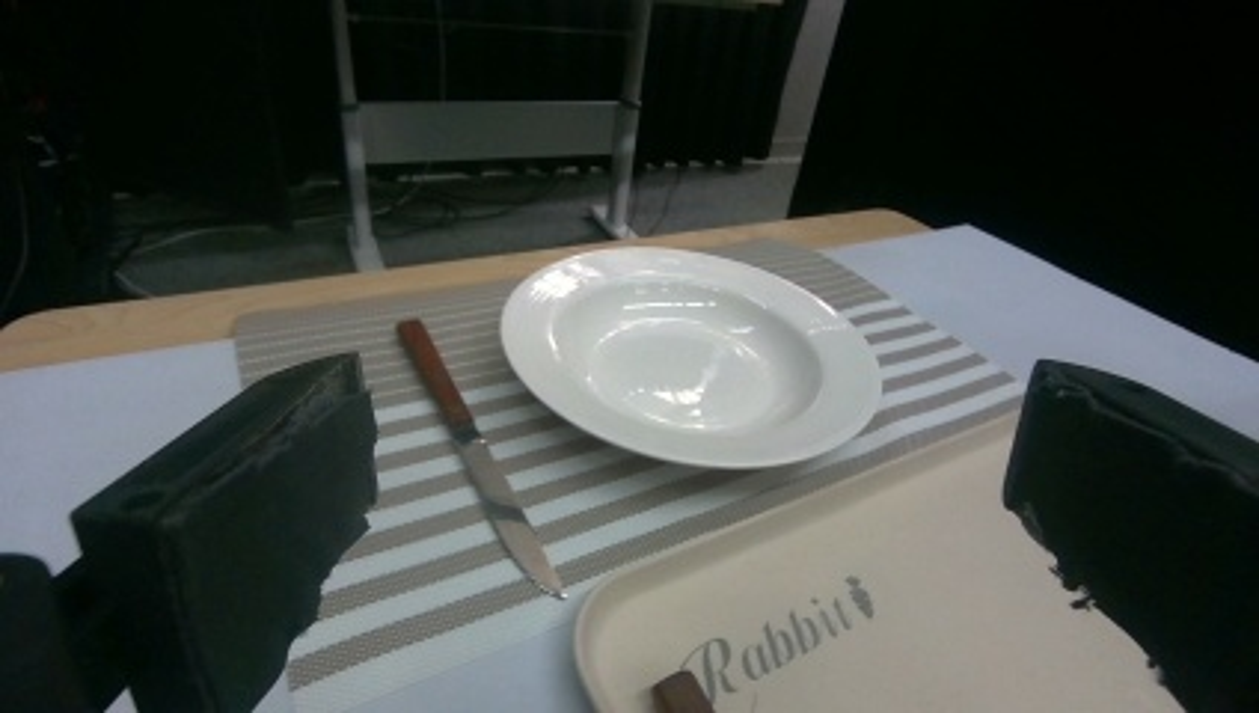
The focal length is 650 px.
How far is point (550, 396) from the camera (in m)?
0.31
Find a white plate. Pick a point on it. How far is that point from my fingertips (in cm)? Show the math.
Where the fingertips would meet: at (684, 400), depth ~ 11.4 cm
White plate: at (690, 352), depth ~ 40.2 cm
Ahead = object depth - fingertip depth = 40.2 - 11.4 = 28.8 cm
Right of the fingertips ~ 2.8 cm
Down from the fingertips ~ -1.1 cm
Straight-line distance = sqrt(ahead**2 + right**2 + down**2) = sqrt(28.8**2 + 2.8**2 + (-1.1)**2) = 29.0 cm
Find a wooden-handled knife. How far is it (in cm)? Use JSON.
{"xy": [476, 453], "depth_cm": 31.0}
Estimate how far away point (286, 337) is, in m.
0.37
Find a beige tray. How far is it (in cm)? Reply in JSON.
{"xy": [889, 595], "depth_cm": 27.5}
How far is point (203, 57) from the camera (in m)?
1.34
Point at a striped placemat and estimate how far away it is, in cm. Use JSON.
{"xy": [432, 506], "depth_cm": 28.5}
